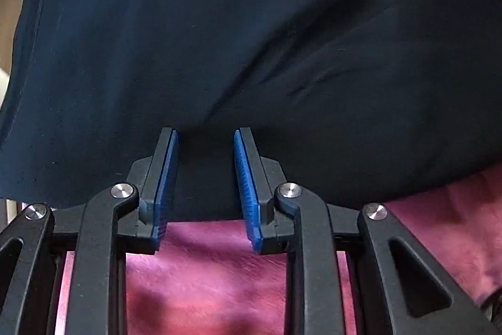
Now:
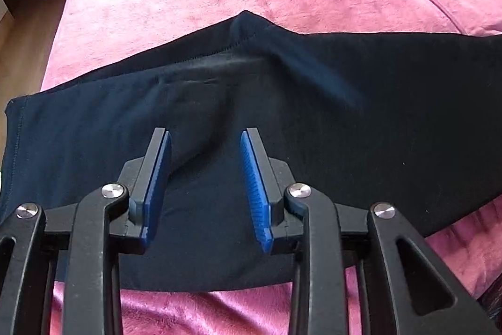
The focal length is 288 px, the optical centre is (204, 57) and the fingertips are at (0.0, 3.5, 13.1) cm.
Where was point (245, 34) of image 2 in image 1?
out of view
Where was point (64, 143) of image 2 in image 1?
out of view
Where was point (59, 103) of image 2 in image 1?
out of view
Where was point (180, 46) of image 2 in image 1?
out of view
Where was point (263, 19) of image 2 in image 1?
out of view
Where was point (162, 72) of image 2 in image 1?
out of view
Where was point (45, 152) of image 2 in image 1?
[85, 6]
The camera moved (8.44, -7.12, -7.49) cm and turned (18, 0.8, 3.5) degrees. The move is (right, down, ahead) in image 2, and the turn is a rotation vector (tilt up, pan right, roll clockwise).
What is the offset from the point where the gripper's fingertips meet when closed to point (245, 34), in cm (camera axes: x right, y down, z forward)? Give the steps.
Same point in image 1: out of view, so can't triangulate
Depth ≈ 31.0 cm
Right of the camera = (x - centre x) · depth / focal length = (245 - 204) · 31.0 / 288 = 4.4 cm
Down from the camera = (y - centre y) · depth / focal length = (34 - 57) · 31.0 / 288 = -2.5 cm
From the fingertips = (right, down, depth) - fingertips = (4.4, -2.5, 31.0) - (0.0, 3.5, 13.1) = (4.4, -6.0, 17.9) cm
Would closing now pinch that exact spot? no
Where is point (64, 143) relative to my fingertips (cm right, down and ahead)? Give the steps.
Same point in image 1: out of view, so can't triangulate
Depth ≈ 25.1 cm
Right of the camera ≈ -13.8 cm
Down from the camera ≈ 8.5 cm
From the fingertips = (right, down, depth) - fingertips = (-13.8, 8.5, 25.1) - (0.0, 3.5, 13.1) = (-13.8, 5.0, 12.0) cm
Would closing now pinch that exact spot? no
